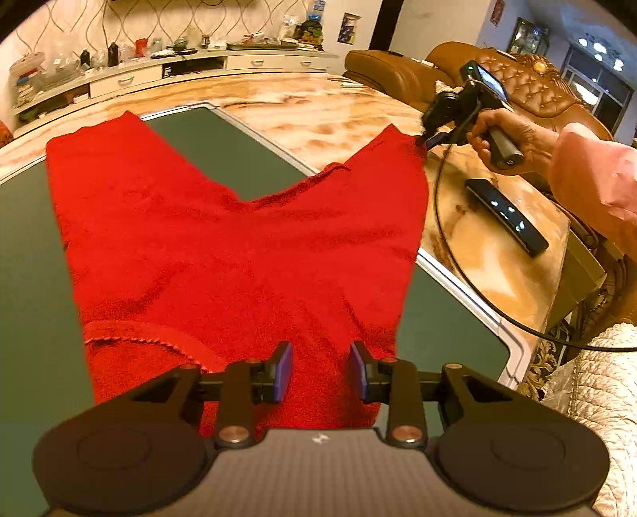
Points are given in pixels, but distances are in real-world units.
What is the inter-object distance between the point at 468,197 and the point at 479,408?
1.365ft

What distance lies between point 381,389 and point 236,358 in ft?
0.328

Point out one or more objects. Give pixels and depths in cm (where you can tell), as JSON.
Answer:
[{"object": "marble table", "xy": [303, 95], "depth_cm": 57.6}, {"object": "green mat", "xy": [28, 254]}, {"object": "dark phone", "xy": [506, 216], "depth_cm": 37.5}, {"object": "quilted cushion", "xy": [597, 398]}]

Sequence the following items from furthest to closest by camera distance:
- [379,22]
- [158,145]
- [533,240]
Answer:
[379,22] → [533,240] → [158,145]

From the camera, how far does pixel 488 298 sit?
0.268 meters

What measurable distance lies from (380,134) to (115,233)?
438 millimetres

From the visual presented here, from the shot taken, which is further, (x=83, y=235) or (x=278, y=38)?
(x=278, y=38)

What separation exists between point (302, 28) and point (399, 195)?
2478mm

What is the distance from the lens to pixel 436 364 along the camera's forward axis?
19.6 centimetres

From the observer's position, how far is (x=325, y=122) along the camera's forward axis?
1.554ft

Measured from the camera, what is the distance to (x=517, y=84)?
125.0 cm

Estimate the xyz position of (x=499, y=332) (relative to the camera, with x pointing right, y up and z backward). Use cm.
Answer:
(15.5, -5.1, -22.5)

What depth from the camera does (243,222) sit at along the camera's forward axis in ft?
0.805

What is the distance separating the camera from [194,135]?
1.117ft

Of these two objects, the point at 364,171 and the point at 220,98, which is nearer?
the point at 364,171

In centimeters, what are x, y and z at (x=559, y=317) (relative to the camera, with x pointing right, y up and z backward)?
(87.8, -15.9, -83.3)

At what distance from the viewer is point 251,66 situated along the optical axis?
1.629 metres

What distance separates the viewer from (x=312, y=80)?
2.310ft
